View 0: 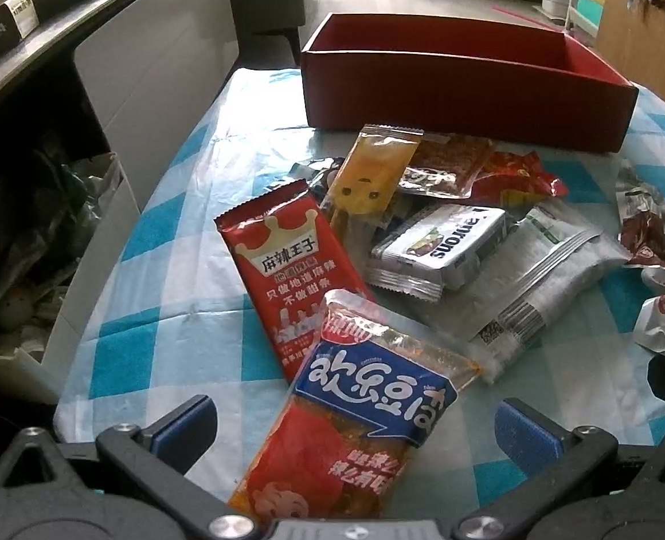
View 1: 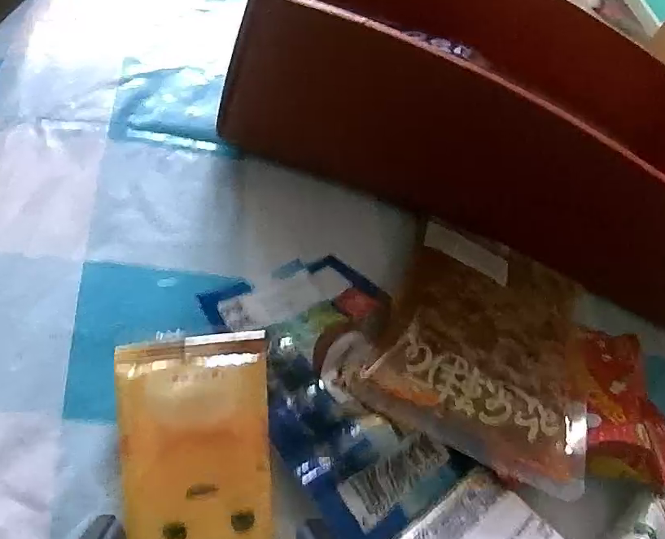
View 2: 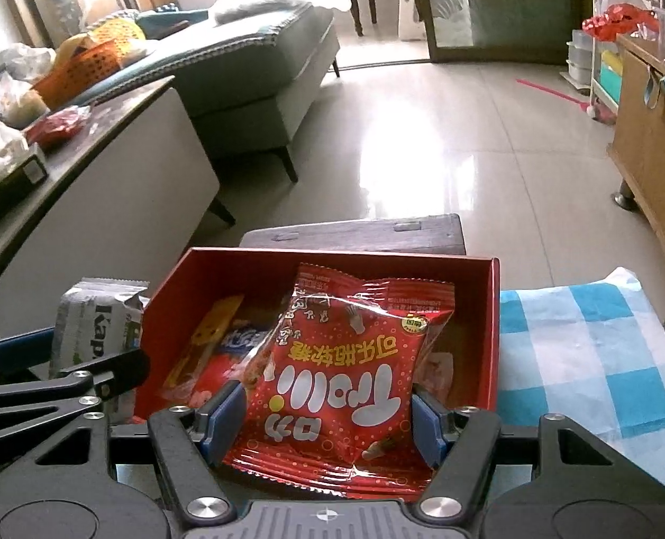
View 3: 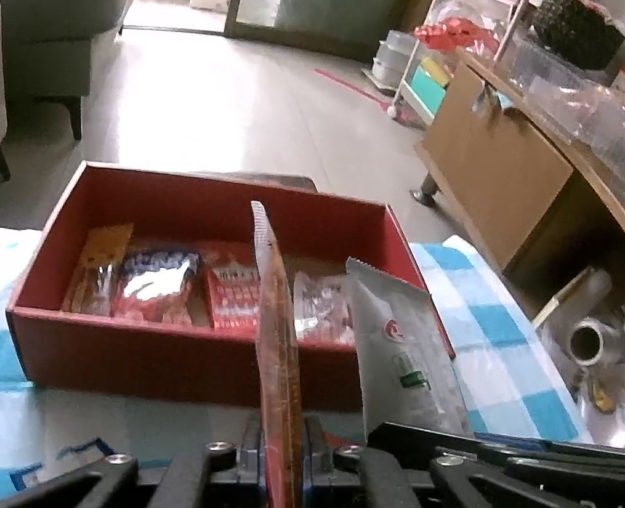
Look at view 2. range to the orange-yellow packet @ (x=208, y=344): 337 mm
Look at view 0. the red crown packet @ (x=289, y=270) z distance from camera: 230 mm
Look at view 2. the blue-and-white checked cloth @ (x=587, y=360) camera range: 258 mm
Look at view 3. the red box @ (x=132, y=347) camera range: 240 mm
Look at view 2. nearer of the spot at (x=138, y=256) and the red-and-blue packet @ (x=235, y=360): the red-and-blue packet @ (x=235, y=360)
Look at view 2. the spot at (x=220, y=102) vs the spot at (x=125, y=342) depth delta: 662 mm
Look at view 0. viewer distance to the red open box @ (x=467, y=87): 302 mm
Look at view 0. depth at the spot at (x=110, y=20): 373 mm
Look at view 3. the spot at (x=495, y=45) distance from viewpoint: 999 mm
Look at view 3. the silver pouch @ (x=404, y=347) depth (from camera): 159 mm
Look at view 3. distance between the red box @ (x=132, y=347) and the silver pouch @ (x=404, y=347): 158 mm
